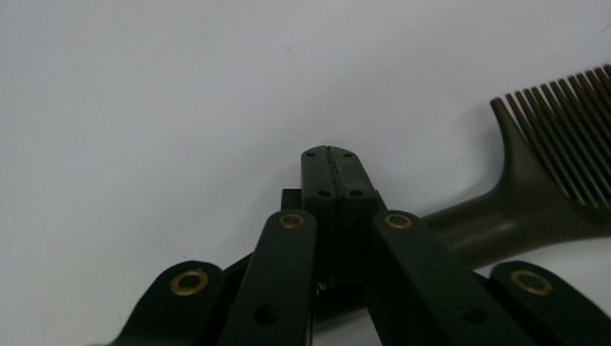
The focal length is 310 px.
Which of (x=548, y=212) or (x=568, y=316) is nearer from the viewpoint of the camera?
(x=568, y=316)

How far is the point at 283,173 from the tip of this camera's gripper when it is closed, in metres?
0.019

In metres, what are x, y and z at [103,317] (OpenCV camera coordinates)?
(-0.076, 0.054, 0.116)

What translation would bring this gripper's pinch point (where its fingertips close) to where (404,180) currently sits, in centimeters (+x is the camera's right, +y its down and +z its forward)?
(2.4, -0.5, -0.7)

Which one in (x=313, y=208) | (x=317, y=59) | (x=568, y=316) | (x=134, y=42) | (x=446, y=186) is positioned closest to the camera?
(x=568, y=316)

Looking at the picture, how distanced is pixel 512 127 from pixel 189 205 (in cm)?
11.3

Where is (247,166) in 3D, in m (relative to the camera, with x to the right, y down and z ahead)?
(-0.022, -0.003, 0.119)

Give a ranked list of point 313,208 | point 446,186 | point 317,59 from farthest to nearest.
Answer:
point 317,59 > point 446,186 > point 313,208

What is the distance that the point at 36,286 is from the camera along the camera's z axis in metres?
0.125

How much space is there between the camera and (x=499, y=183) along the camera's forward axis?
8.7 cm

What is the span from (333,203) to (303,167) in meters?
0.017

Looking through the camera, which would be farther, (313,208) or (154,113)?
(154,113)

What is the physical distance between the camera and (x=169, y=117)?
13.2cm

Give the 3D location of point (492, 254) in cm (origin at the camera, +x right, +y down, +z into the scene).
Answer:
(4.9, 2.1, 8.2)

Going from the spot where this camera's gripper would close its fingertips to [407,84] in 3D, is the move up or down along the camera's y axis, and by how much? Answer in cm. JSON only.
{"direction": "up", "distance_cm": 4.0}

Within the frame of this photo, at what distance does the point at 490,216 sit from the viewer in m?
0.082

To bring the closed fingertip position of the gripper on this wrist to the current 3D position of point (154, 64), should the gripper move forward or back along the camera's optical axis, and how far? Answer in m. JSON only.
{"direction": "forward", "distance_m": 0.027}

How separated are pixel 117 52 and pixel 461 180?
0.159 m

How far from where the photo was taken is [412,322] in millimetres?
56

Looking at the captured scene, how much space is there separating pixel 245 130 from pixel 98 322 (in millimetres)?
90

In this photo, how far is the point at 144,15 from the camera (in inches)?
5.88

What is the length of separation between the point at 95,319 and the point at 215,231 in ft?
0.184

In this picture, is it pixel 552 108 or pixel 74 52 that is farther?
pixel 74 52

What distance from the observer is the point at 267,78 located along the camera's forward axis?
5.00 inches

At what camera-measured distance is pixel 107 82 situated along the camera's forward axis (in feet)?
0.471

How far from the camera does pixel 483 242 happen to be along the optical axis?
8.1cm
